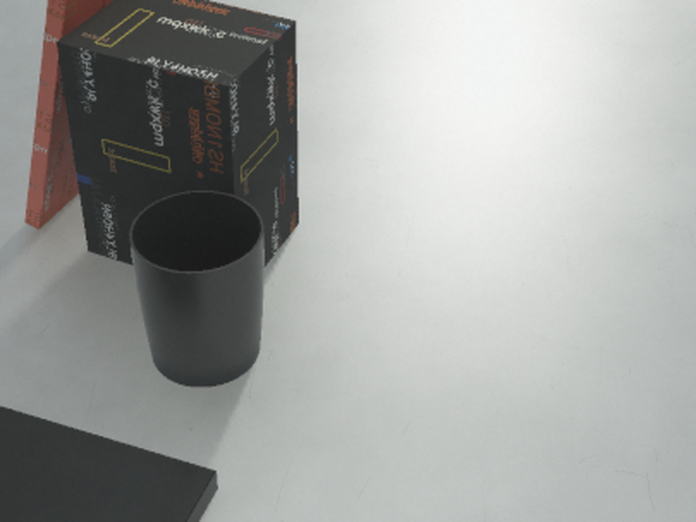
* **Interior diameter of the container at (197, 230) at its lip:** 2.1 inches
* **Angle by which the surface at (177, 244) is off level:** 88 degrees
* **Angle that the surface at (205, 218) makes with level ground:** 89 degrees
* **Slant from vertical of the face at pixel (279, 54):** 0 degrees
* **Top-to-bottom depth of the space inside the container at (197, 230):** 2.5 inches
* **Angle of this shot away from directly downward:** 50 degrees
